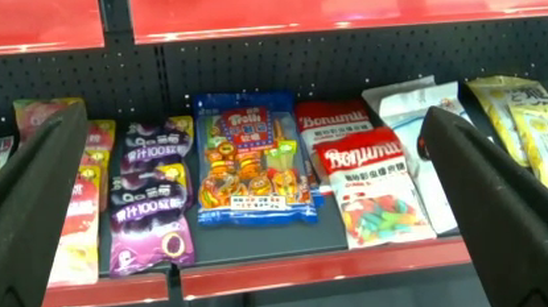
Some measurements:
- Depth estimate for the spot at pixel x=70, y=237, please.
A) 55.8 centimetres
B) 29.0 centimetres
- A
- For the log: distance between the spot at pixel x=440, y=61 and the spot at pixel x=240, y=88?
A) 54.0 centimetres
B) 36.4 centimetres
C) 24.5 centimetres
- B
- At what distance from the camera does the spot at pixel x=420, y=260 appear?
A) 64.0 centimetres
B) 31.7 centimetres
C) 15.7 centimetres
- A
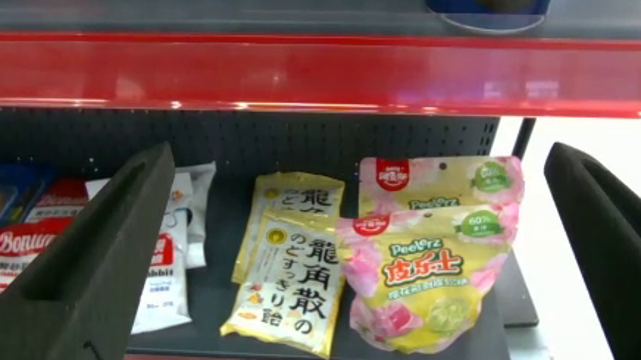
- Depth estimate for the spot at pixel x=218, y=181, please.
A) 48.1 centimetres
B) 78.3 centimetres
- B
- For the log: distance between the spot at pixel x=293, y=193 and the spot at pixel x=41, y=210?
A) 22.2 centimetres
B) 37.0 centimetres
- B
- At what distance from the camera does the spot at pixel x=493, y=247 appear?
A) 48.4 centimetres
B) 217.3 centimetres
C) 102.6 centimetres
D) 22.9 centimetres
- A
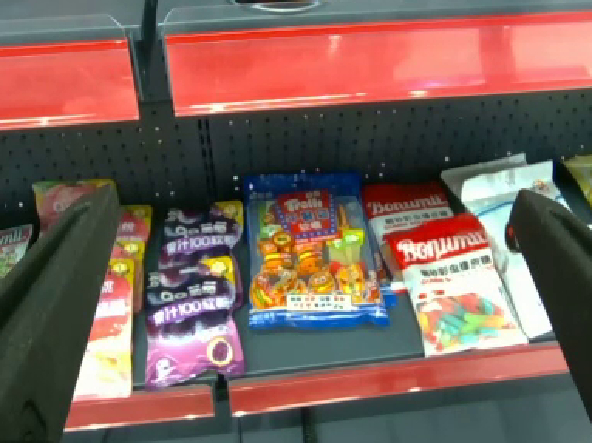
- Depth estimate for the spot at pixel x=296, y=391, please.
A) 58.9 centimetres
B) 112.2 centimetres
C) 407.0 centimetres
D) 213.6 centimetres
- A
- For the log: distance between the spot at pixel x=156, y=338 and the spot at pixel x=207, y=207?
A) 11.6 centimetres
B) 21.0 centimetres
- B
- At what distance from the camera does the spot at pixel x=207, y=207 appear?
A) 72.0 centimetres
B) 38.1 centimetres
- A
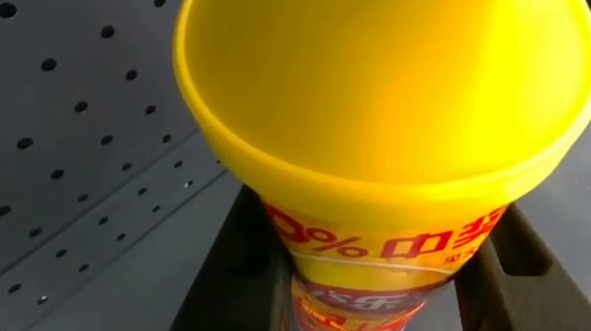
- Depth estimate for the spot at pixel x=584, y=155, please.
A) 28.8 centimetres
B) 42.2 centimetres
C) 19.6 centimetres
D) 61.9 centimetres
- A
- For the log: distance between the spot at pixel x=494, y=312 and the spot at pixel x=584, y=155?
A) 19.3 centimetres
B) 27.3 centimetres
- B
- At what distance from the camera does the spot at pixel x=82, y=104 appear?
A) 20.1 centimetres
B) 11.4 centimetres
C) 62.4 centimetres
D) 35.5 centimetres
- A
